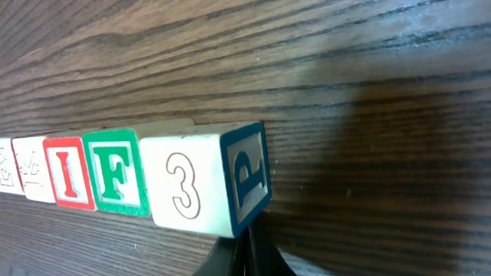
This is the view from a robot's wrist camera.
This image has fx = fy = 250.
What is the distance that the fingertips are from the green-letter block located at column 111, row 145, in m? 0.055 meters
